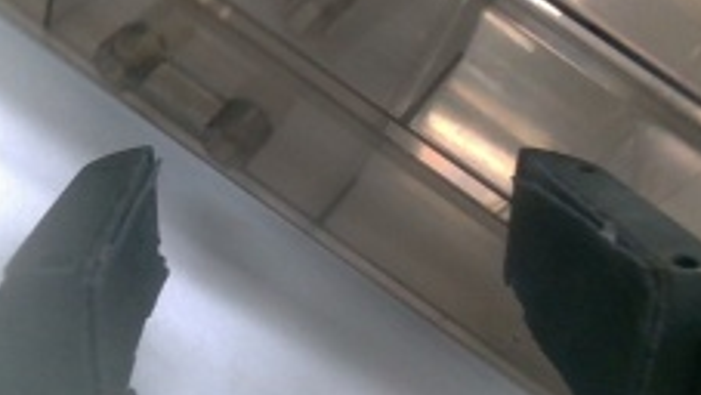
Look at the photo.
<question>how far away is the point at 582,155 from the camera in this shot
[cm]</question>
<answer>About 10 cm</answer>
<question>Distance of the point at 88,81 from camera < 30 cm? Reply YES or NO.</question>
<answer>YES</answer>
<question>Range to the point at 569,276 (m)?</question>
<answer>About 0.08 m</answer>
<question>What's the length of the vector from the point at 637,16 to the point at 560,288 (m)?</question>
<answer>About 0.04 m</answer>
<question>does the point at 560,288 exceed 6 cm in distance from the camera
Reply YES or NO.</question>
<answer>YES</answer>
